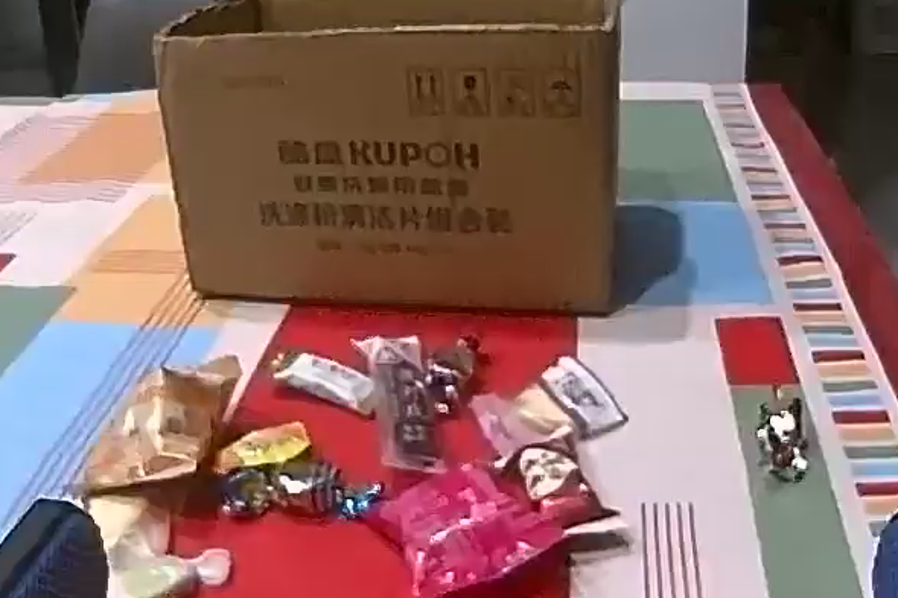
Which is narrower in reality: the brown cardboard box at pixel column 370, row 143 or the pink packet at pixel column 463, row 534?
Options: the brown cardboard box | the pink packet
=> the pink packet
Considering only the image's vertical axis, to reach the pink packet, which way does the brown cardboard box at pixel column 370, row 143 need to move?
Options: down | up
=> down
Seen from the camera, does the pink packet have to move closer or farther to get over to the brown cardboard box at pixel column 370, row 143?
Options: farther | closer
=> farther
